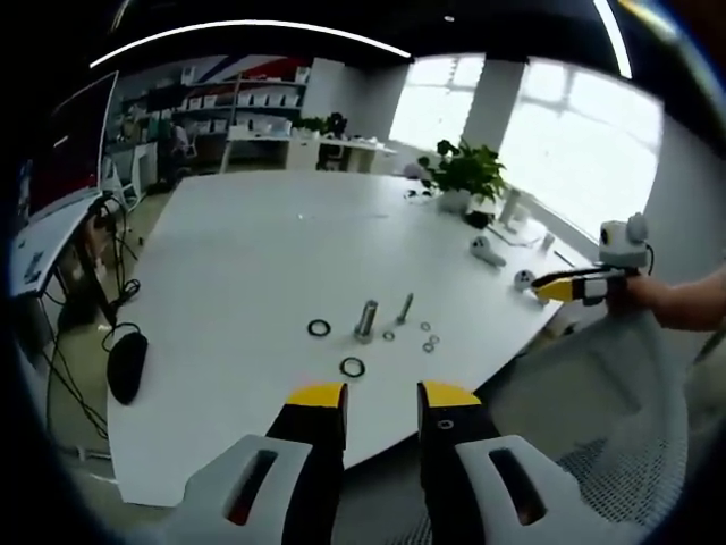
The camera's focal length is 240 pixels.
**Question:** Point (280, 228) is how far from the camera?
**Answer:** About 58 cm from the camera.

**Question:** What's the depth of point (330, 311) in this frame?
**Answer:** I'd estimate 39 cm.

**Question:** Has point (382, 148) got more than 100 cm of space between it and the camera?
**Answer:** Yes

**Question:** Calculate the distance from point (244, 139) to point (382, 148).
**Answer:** Estimated: 198 cm.

